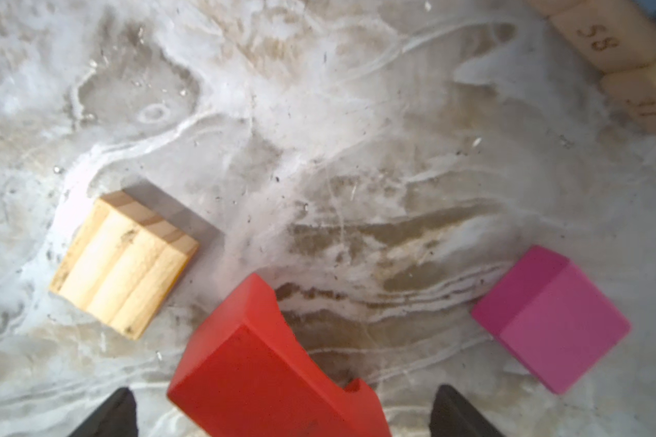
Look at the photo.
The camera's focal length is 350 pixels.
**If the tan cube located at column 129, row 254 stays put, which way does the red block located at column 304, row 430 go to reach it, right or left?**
Left

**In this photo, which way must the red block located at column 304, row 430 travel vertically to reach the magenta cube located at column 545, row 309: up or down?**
Up

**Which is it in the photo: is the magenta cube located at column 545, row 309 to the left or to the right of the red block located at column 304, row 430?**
Right

